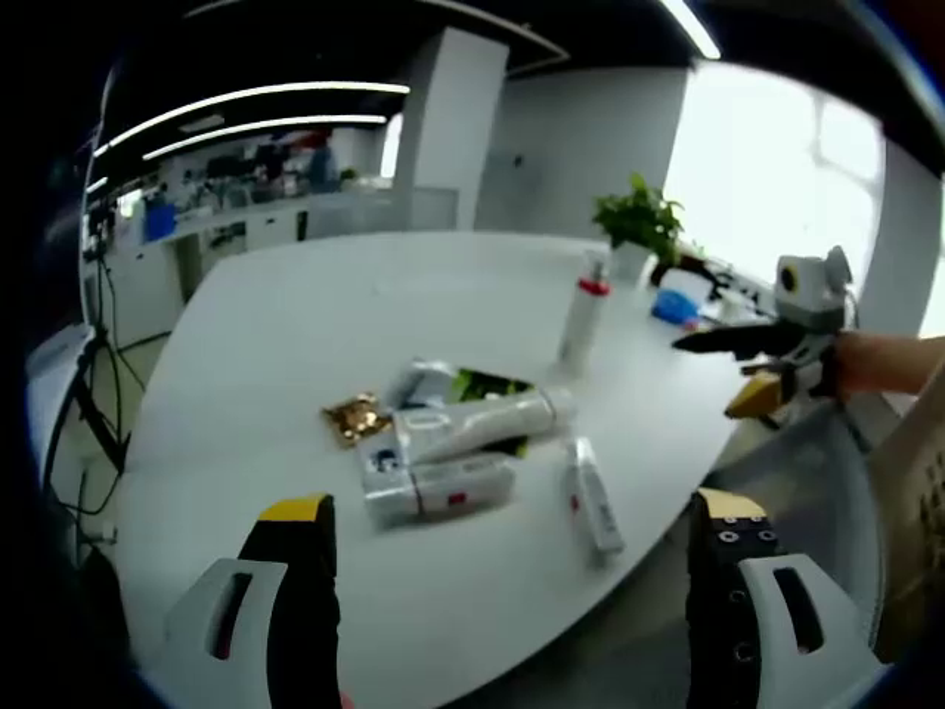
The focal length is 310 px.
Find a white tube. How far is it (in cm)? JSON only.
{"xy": [431, 435], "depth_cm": 27.8}
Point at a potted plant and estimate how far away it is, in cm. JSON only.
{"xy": [641, 225], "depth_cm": 89.7}
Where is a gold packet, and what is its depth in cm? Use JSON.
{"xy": [356, 420], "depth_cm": 29.1}
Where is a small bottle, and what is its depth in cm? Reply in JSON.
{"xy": [592, 288], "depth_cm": 37.2}
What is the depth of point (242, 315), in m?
0.42
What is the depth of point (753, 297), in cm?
117.6
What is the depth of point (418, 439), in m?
0.27
